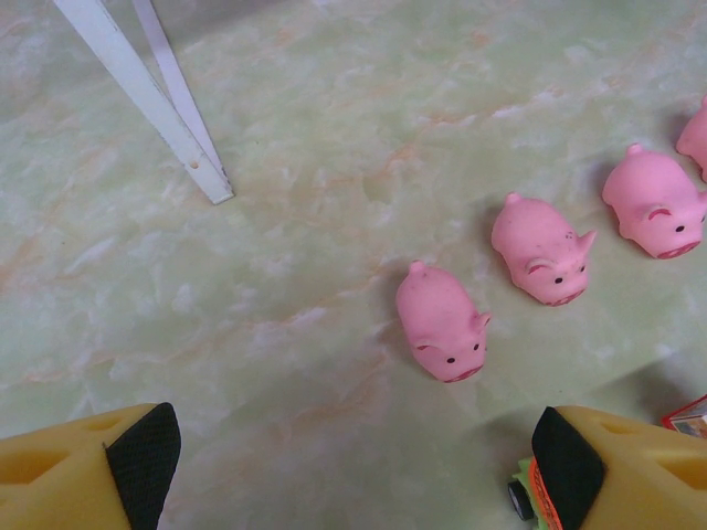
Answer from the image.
Find which of the white shelf leg near x=90, y=17 and the pink pig near x=443, y=322 is closer to the robot's fingertips.
Options: the pink pig | the white shelf leg

the pink pig

